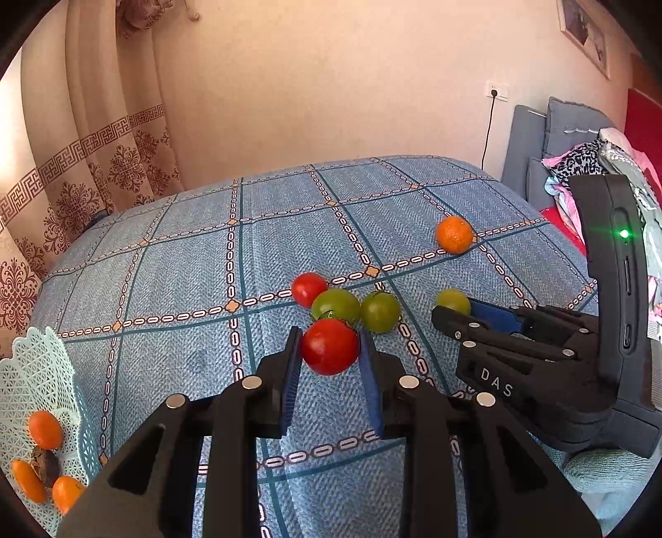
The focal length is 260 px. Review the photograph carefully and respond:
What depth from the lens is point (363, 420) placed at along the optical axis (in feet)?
0.451

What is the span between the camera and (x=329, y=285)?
21.8 cm

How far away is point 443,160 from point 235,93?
2.583ft

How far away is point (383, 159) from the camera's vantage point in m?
0.432

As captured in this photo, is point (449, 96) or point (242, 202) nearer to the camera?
point (242, 202)

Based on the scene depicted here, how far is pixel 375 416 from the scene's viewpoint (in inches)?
2.77

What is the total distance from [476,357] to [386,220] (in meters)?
0.206

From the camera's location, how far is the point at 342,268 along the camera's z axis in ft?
0.753

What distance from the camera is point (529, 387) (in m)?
0.066

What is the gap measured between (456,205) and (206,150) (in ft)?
3.118

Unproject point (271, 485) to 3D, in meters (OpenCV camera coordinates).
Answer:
(-0.033, 0.125, 0.107)

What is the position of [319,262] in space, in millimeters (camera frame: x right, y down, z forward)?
(-8, -8, 236)

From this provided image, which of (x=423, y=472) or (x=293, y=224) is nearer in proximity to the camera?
(x=423, y=472)

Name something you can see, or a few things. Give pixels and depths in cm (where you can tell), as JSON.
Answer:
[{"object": "pale green lattice basket", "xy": [39, 377]}, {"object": "red tomato", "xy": [330, 346], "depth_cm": 10.6}]

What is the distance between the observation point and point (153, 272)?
227 millimetres

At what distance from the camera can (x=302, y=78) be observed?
0.752 m

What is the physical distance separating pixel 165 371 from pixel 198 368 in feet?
0.098

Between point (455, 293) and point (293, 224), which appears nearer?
point (455, 293)
